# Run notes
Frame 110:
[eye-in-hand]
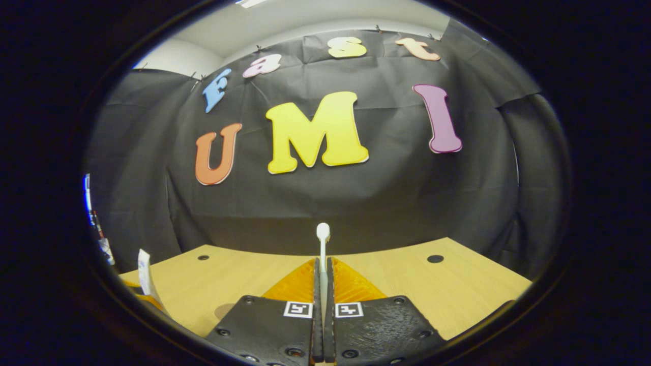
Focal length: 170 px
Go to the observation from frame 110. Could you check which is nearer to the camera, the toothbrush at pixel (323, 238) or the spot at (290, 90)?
The toothbrush at pixel (323, 238).

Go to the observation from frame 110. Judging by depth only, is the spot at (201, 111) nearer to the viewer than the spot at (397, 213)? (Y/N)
N.

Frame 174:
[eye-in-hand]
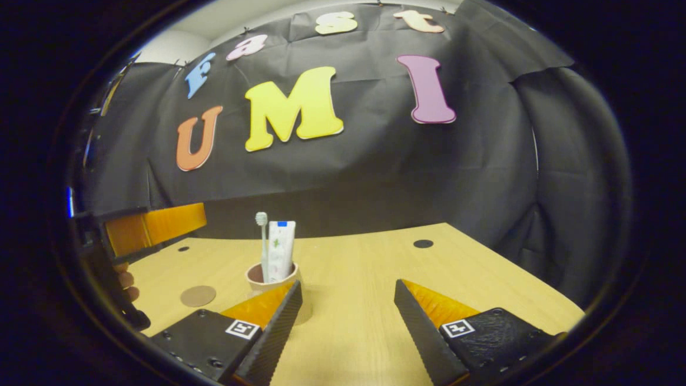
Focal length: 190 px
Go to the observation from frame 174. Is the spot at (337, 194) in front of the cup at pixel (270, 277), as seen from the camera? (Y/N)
N.

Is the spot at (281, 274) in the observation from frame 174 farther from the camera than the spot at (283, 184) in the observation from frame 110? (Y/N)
N.

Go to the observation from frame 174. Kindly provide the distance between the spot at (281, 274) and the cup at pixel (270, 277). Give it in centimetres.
About 1.9cm.

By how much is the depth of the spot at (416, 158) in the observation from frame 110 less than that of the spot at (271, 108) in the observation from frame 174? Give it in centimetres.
10.6cm.

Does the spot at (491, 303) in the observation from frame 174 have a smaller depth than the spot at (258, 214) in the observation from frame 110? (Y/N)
Y.

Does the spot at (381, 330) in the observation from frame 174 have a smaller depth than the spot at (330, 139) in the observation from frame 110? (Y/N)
Y.

